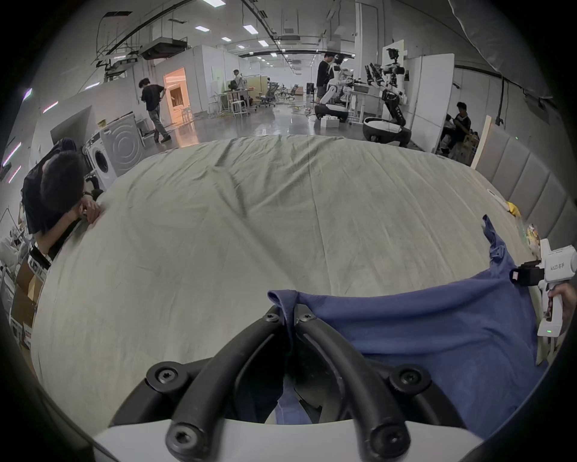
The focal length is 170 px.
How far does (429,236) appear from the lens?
0.245m

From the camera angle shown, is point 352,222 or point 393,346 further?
point 352,222

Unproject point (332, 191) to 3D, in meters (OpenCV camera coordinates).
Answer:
(0.088, -0.082, 0.333)

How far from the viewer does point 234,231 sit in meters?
0.258

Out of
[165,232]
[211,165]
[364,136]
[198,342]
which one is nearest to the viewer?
[198,342]

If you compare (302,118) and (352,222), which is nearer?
(352,222)

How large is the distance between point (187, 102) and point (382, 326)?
25.004 ft

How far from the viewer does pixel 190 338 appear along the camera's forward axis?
146 mm

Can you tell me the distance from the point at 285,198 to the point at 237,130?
3.426 m

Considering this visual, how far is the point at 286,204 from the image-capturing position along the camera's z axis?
0.993ft

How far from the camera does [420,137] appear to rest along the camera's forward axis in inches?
79.52

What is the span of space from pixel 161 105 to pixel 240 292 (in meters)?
7.807

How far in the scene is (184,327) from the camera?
0.154 meters

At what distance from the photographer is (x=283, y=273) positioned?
20.7cm

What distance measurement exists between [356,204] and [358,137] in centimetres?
262.1

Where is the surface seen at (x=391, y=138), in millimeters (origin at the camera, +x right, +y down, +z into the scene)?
(1400, -1280, 1847)

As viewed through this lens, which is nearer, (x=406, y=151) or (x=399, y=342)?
(x=399, y=342)

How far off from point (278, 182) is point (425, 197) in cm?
36.1

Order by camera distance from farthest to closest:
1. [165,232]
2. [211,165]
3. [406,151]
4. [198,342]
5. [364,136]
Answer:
[364,136] > [406,151] > [211,165] > [165,232] > [198,342]

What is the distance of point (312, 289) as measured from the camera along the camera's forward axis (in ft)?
0.629

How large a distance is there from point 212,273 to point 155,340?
12.0 cm

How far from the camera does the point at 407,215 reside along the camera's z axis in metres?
0.284

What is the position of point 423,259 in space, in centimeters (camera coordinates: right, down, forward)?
(21.2, 4.3, 21.3)
